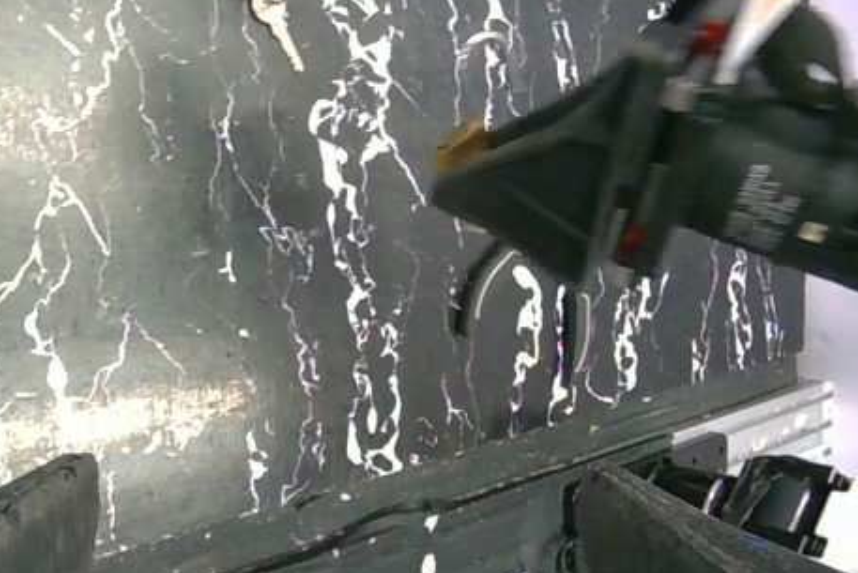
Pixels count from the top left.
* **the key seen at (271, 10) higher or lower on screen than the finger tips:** higher
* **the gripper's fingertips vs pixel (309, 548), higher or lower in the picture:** higher
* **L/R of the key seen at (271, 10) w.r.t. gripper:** left
